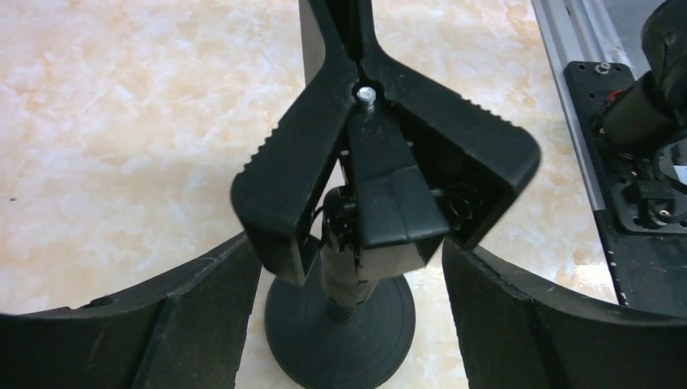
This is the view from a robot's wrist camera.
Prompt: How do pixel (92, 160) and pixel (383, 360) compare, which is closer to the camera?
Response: pixel (383, 360)

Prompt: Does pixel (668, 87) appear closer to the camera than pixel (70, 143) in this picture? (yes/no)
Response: yes

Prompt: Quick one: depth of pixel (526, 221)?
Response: 0.305 metres

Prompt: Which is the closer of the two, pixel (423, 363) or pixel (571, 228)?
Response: pixel (423, 363)

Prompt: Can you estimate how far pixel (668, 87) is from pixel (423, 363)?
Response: 0.263 metres

